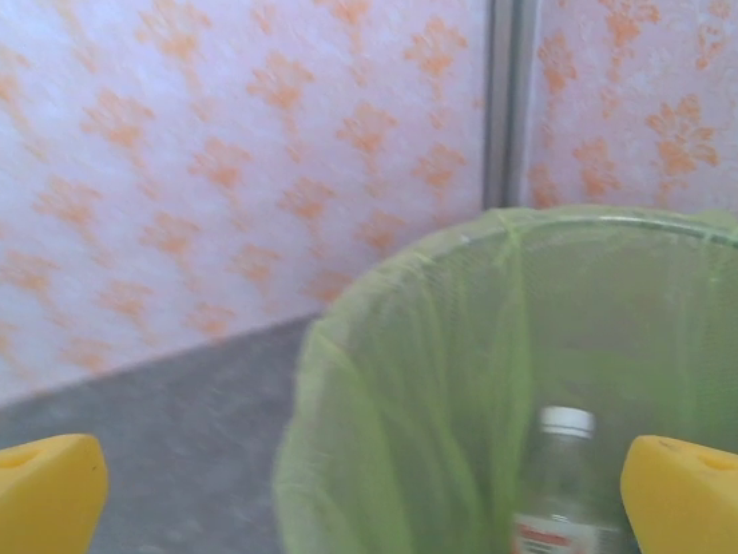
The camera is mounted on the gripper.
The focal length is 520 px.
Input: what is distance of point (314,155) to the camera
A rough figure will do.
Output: 20 inches
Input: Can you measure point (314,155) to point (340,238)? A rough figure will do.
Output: 4 inches
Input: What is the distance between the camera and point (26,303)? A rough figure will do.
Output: 21 inches
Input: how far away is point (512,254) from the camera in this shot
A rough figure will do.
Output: 11 inches
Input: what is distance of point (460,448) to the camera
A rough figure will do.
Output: 13 inches
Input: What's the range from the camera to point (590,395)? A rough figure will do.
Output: 14 inches
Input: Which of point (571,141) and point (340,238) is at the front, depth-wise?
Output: point (571,141)
